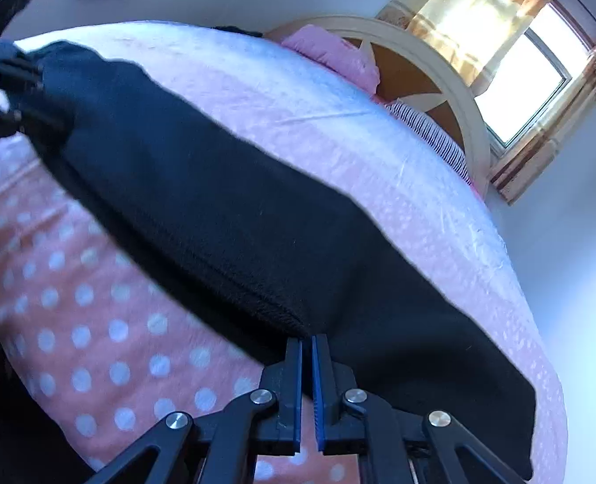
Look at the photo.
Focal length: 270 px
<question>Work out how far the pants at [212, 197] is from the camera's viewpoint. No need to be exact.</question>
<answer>17 centimeters</answer>
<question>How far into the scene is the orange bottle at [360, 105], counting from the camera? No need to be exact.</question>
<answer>This image doesn't seem to have an orange bottle in it.</answer>
